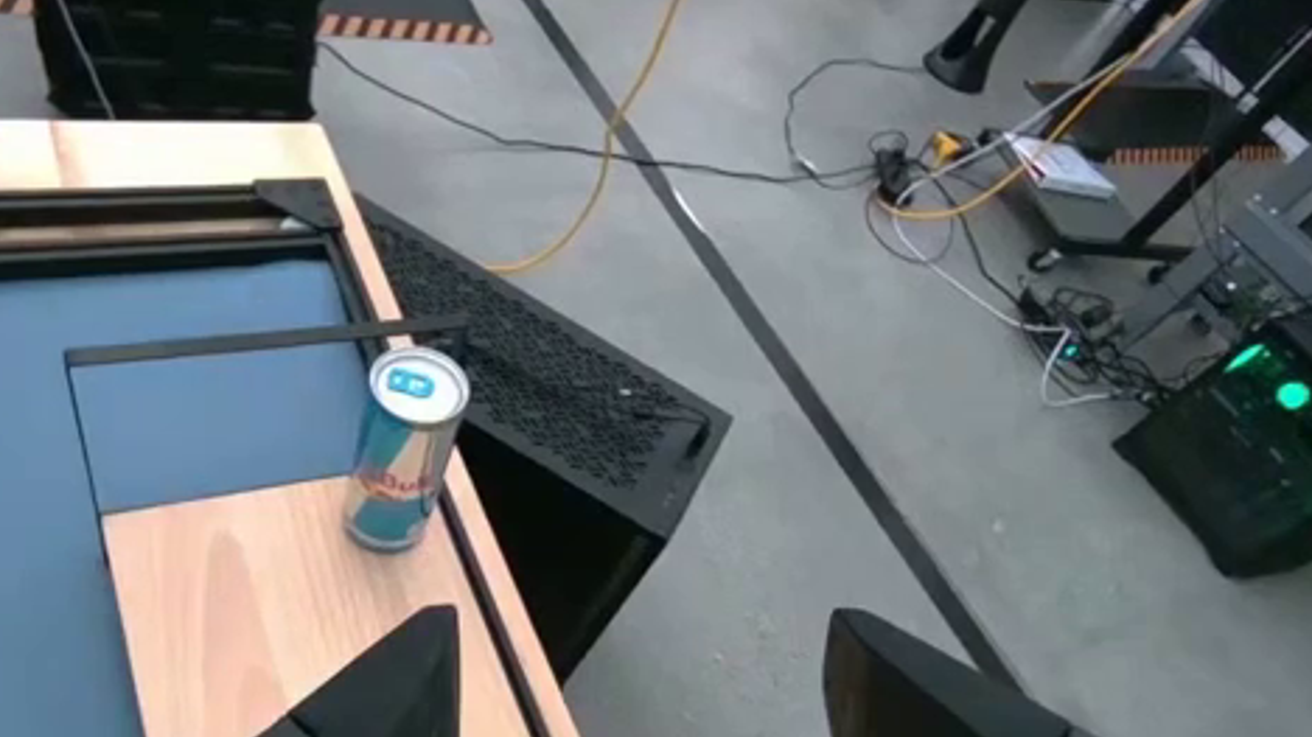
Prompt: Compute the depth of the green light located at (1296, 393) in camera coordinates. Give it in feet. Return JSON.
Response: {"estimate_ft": 6.9}

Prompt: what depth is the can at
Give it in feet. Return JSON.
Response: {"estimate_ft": 1.5}

